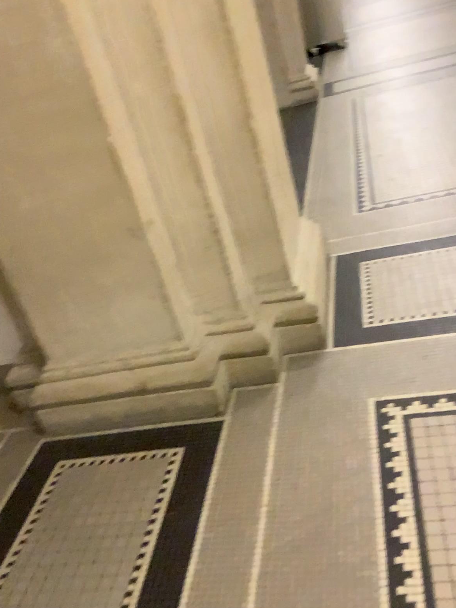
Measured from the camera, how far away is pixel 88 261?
2.07 m

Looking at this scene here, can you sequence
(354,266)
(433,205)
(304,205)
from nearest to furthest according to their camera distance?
(354,266)
(433,205)
(304,205)

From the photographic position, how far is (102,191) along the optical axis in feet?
6.36

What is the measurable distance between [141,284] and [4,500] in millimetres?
867

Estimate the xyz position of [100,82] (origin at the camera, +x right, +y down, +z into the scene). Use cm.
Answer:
(-38, -66, 184)

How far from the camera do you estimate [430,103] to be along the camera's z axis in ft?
16.2

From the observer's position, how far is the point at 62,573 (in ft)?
5.79

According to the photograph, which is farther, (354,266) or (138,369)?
(354,266)

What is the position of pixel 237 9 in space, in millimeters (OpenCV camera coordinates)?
(32, -996, 2085)

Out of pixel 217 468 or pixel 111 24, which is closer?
pixel 111 24

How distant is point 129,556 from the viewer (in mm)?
1751

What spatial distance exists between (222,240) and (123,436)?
792 mm

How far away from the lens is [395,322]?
7.94 ft

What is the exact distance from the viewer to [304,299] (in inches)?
95.9

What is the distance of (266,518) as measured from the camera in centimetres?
174

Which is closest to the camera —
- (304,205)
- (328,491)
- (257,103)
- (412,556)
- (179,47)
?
(412,556)

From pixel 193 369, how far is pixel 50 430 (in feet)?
2.13

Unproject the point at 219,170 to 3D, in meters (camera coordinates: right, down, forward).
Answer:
(-0.03, -0.47, 2.17)

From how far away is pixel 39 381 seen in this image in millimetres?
2373

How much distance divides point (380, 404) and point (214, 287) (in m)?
0.71

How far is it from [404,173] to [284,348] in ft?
6.29

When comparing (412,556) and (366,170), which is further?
(366,170)

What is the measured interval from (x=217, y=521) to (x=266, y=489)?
17 centimetres
